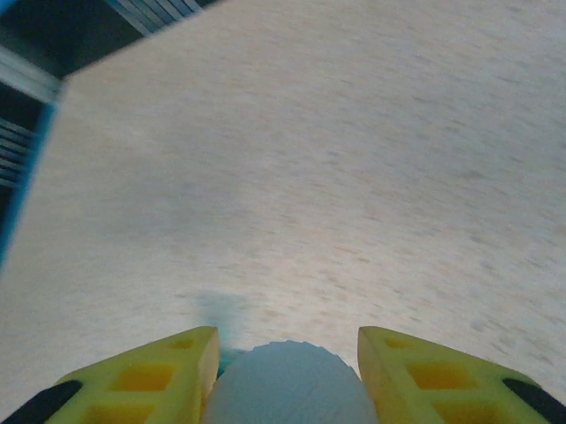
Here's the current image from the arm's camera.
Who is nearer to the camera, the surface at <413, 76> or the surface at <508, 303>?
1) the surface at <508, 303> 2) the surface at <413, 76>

1

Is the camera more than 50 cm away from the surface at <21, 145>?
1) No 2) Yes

2

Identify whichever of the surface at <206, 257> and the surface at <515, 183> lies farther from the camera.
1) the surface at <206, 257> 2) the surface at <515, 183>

1

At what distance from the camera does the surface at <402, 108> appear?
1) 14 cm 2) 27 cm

2

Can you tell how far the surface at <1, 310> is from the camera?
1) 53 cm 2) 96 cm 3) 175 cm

1

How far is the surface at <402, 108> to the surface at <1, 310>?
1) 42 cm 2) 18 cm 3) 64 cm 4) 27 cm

3

